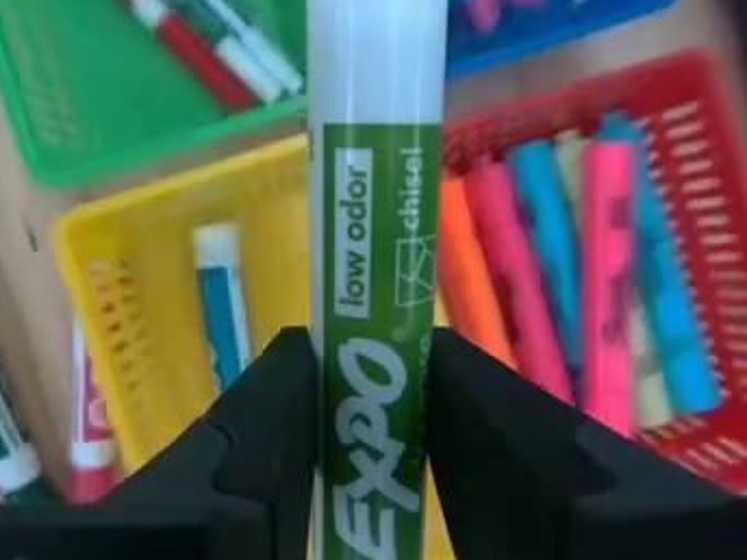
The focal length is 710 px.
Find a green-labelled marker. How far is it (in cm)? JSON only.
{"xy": [376, 270], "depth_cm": 8.7}
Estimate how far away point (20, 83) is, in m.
0.232
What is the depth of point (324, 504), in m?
0.095
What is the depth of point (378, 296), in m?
0.088
